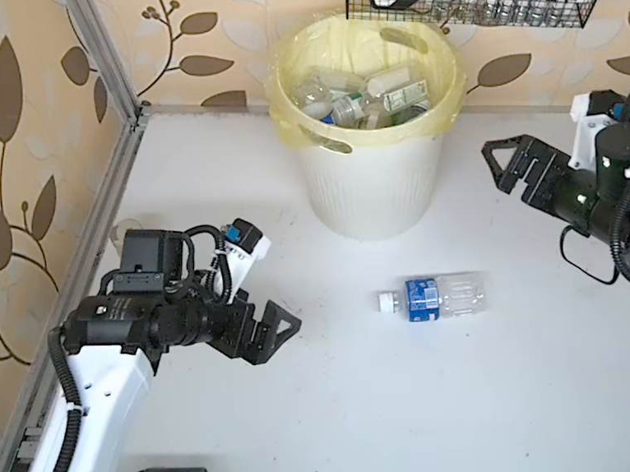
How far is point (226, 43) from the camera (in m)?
1.133
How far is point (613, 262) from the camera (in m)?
0.547
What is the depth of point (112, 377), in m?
0.494
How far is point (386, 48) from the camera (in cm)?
99.6
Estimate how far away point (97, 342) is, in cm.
51.9
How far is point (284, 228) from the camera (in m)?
1.063
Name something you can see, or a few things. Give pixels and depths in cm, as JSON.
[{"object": "clear bottle green neck band", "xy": [414, 96], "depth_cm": 95.7}, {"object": "yellow plastic bin liner", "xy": [363, 43], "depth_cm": 99.4}, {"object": "white ribbed trash bin", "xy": [372, 192], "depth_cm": 91.9}]
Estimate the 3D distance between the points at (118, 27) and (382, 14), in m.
0.531
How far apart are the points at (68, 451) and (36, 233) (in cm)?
60.6
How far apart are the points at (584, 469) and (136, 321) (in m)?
0.618
